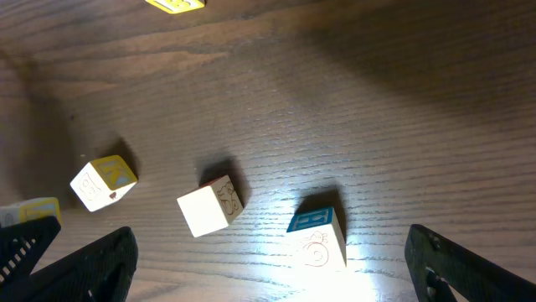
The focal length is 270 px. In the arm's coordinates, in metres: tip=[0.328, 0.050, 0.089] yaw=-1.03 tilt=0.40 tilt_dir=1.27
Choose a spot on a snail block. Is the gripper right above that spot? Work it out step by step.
Snail block: pixel (313, 231)
Spot straight below the gripper: (305, 181)
Offset right in the picture ≈ 0.009 m
Offset up in the picture ≈ -0.023 m
Picture right, in the arm's axes = (cos(yaw), sin(yaw)) = (cos(-1.03), sin(-1.03)) = (0.515, -0.857)
Picture up, in the arm's axes = (-sin(yaw), cos(yaw)) = (0.857, 0.515)
Move = offset right · picture right + offset up · picture up = 0.009 · (0.515, -0.857) + (-0.023) · (0.857, 0.515) = (-0.015, -0.020) m
Target = tip + move = (0.328, 0.050) + (-0.015, -0.020) = (0.313, 0.030) m
Length of the move = √((-0.015)² + (-0.020)²) = 0.025 m
Lined up (within 0.02 m)? 0.025 ≥ 0.02, so no
